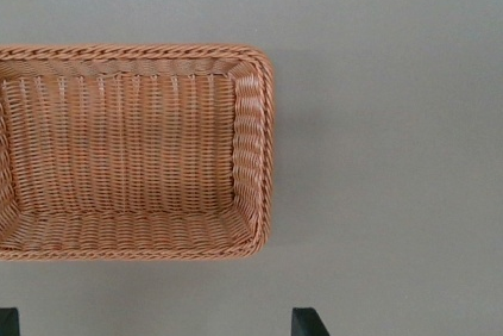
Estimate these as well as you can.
Only counting the approach direction, the brown basket at (112, 62) is forward of the fingertip plane by 34.4 cm.
In the left-right direction, the brown basket at (112, 62) is displaced from the claw by 6.9 cm left.
For pointing at the brown basket at (112, 62), the required shift in the wrist image is up.
